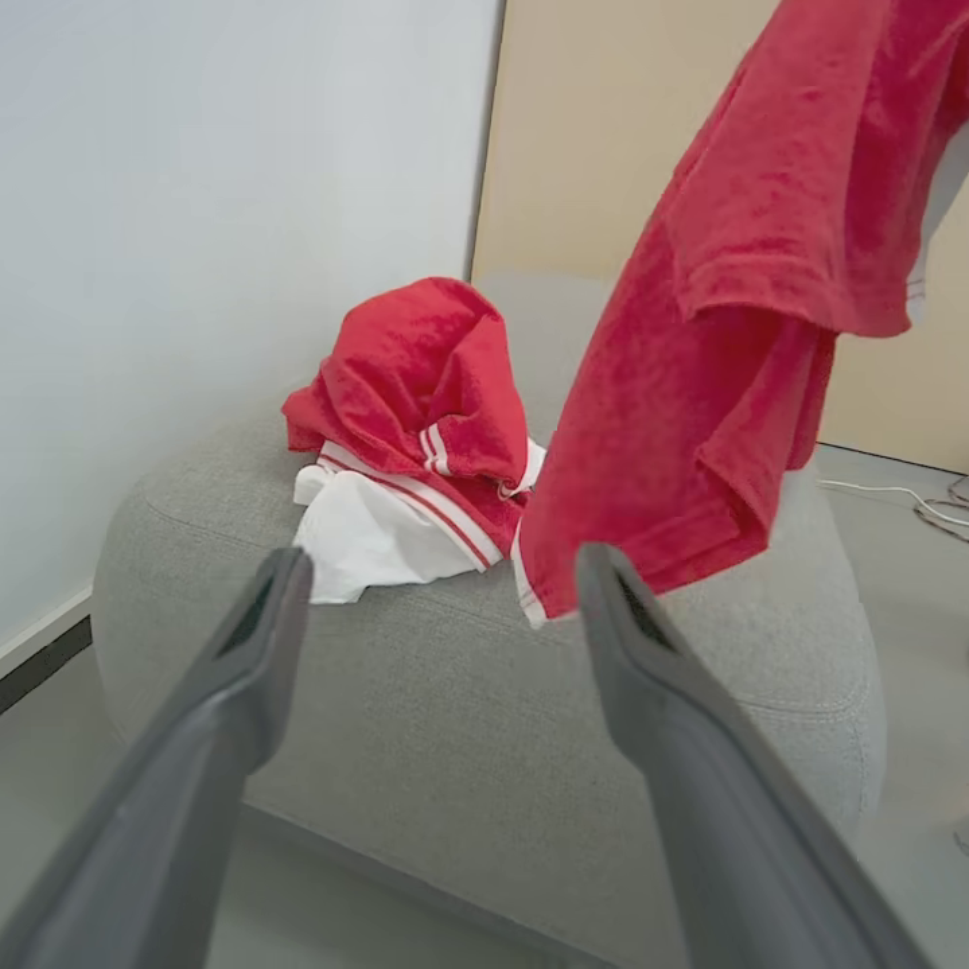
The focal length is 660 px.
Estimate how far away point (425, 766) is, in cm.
40.8
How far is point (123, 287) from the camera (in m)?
0.676
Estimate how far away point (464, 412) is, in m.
0.430
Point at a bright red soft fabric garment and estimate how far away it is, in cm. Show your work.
Position in the image: (407, 412)
Edges: (390, 487), (499, 315)
Span in the image = √((499 − 390)² + (487 − 315)²) = 204 px
Real span ≈ 14.1 cm
Distance = focal length × real span / span in the image = 660 × 14.1 / 204 = 45.6 cm
